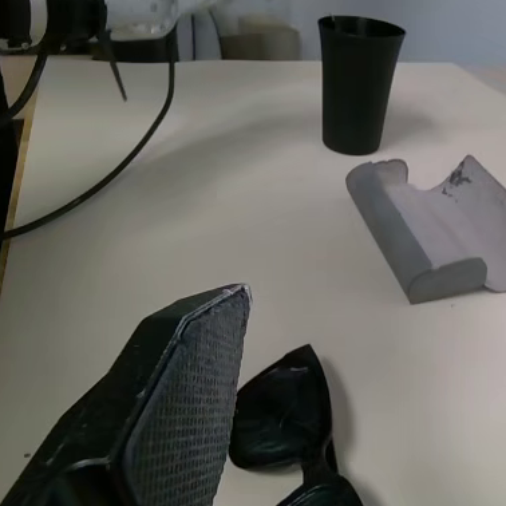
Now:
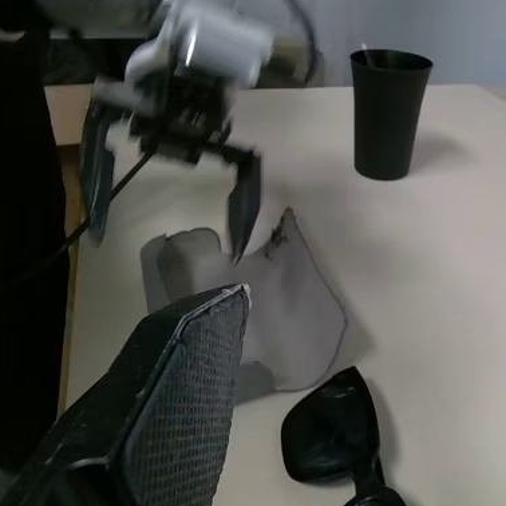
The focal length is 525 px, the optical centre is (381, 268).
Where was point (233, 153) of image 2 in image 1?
moved
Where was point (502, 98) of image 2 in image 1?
[480, 77]
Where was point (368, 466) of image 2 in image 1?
[318, 452]
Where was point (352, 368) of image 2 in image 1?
[306, 347]
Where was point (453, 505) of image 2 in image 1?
[411, 493]
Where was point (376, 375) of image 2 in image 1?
[334, 354]
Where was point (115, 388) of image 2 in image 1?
on the gripper
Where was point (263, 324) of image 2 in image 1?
hidden
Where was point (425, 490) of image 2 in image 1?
[381, 478]
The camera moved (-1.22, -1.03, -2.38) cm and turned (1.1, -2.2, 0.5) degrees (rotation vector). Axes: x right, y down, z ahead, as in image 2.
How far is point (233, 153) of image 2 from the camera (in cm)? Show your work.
Same point in image 1: it moved, so can't triangulate
Depth ≈ 32.7 cm
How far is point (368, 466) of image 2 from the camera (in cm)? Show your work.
Same point in image 1: (318, 452)
Lens distortion: small
Without the rotation = (318, 452) rotated by (-1.1, 2.2, -0.5) degrees = (340, 463)
Shift in x = 340 - 368 = -28 px
Pixels from centre = 340 - 381 = -41 px
Depth = (focal length · move right - pixels from centre · move ahead) / shift = (525 · (-1.22) - (-41) · (-2.38)) / (-28) = (-640.5 - 97.58) / (-28) = -738.08 / (-28) = 26.4 cm
